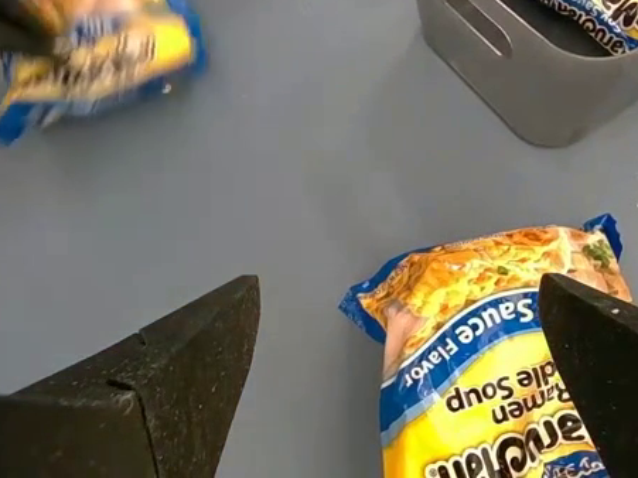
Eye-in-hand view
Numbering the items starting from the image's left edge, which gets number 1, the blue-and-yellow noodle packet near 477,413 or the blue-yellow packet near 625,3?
The blue-and-yellow noodle packet

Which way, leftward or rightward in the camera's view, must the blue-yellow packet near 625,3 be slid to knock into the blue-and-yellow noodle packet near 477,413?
Leftward

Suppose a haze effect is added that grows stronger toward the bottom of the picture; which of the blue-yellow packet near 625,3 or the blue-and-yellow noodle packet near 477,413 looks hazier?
The blue-and-yellow noodle packet

